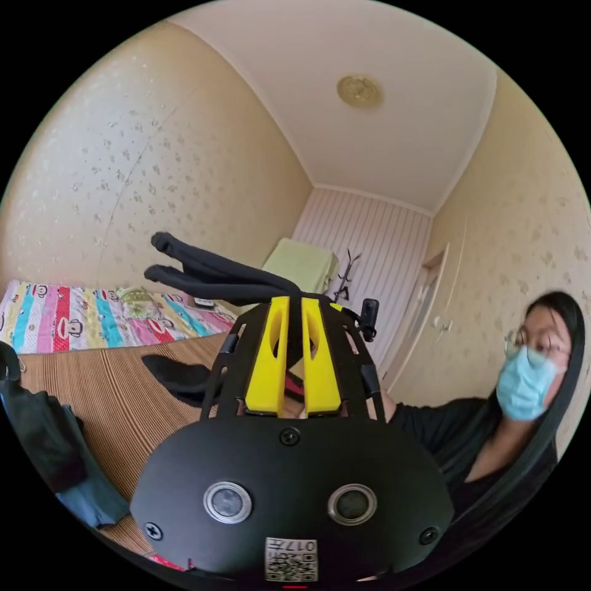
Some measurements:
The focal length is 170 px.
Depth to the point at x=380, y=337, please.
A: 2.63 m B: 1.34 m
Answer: A
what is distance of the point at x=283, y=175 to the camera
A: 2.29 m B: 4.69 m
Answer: A
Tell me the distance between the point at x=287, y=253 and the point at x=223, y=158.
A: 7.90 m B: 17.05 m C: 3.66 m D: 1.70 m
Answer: D
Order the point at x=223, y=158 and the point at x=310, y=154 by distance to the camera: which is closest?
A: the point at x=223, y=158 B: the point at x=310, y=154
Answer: A
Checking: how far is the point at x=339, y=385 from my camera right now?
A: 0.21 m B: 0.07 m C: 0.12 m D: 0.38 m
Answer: B
